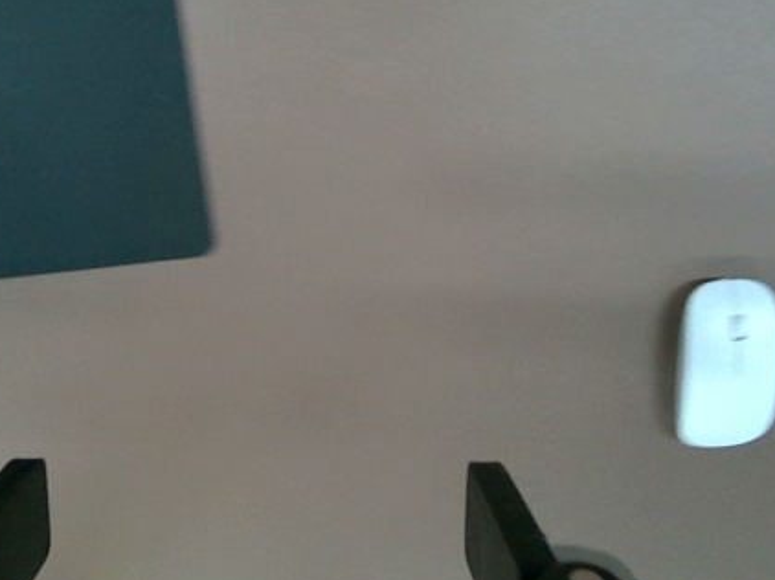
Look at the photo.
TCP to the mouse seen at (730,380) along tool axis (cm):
26.7
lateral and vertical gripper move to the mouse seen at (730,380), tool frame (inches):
right by 10.8 / down by 2.1
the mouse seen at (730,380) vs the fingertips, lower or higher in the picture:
higher
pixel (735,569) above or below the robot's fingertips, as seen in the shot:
below
